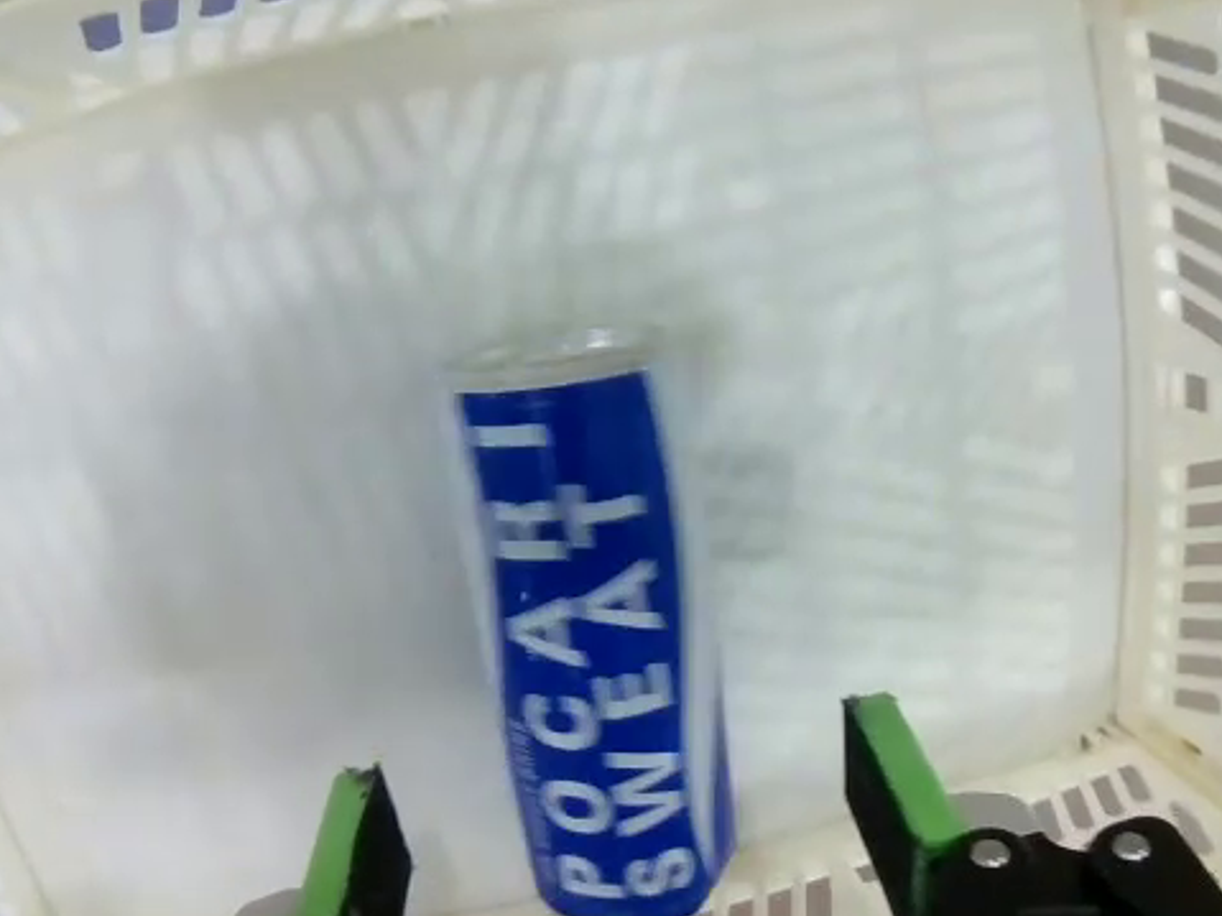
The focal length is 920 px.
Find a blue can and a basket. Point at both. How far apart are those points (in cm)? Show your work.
Blue can: at (605, 654), depth ≈ 18.4 cm
Basket: at (980, 146), depth ≈ 21.9 cm
Difference across the image ≈ 15.8 cm
Depth difference = 21.9 - 18.4 = 3.5 cm
Straight-line distance = sqrt(difference across the image^2 + depth difference^2) = sqrt(15.8^2 + 3.5^2) = 16.2 cm
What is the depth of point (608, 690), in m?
0.186
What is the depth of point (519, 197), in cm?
21.0
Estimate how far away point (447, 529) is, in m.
0.227
